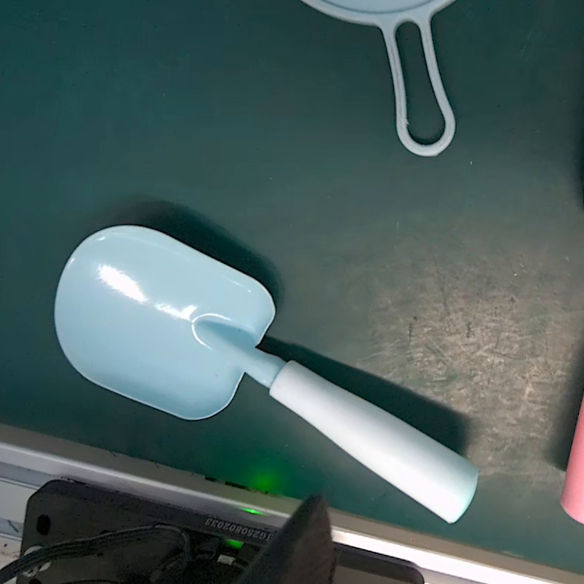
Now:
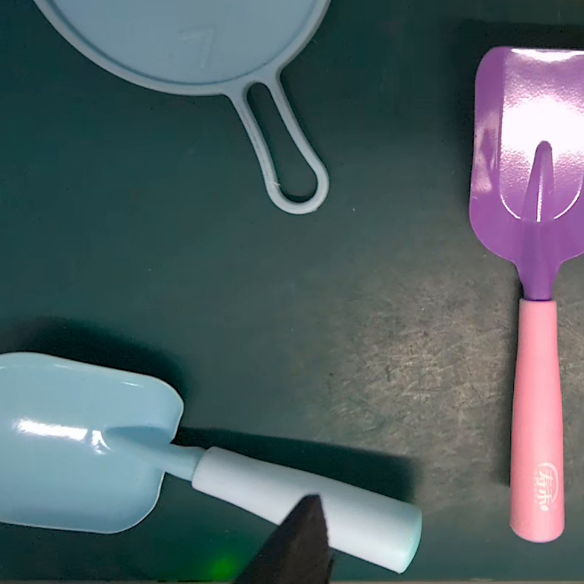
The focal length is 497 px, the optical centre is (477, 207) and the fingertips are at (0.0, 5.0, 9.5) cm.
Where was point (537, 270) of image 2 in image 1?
out of view
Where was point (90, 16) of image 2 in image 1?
out of view
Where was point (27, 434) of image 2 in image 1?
[132, 305]
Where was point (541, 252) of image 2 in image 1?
out of view
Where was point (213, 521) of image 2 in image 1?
[276, 432]
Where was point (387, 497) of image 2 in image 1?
[447, 448]
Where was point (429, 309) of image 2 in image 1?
[521, 276]
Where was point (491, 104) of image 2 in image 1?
out of view
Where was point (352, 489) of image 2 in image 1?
[416, 432]
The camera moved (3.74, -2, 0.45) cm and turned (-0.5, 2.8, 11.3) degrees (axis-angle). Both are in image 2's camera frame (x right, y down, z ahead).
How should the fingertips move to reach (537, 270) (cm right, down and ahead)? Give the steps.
In image 1: out of view, so can't triangulate
Estimated depth ≈ 22.3 cm
Right of the camera = (x - centre x) × depth / focal length = (537 - 477) × 22.3 / 497 = 2.7 cm
Down from the camera = (y - centre y) × depth / focal length = (270 - 207) × 22.3 / 497 = 2.8 cm
From the fingertips = (right, down, depth) - fingertips = (2.7, 2.8, 22.3) - (0.0, 5.0, 9.5) = (2.7, -2.2, 12.8) cm
Between the fingers? no
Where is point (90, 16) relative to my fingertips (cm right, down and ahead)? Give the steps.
In image 1: out of view, so can't triangulate
Estimated depth ≈ 19.1 cm
Right of the camera ≈ -14.9 cm
Down from the camera ≈ -6.9 cm
From the fingertips = (right, down, depth) - fingertips = (-14.9, -6.9, 19.1) - (0.0, 5.0, 9.5) = (-14.9, -11.9, 9.6) cm
Between the fingers? no
